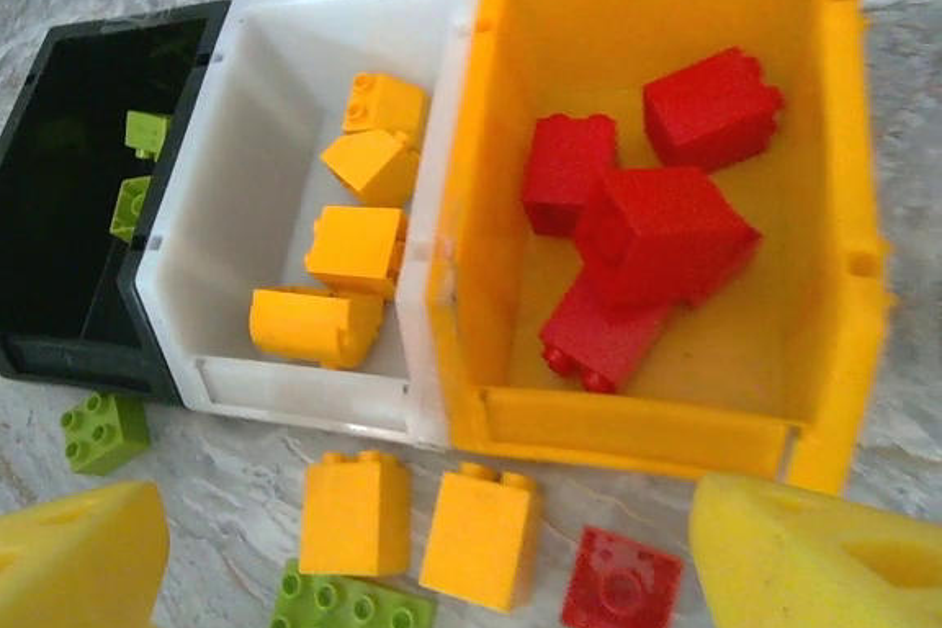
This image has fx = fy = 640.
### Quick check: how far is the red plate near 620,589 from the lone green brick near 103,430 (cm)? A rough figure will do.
approximately 24 cm

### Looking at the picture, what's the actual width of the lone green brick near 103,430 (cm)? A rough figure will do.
approximately 4 cm

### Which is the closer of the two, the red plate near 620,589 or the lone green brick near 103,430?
the red plate

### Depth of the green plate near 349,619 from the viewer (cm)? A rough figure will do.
approximately 24 cm

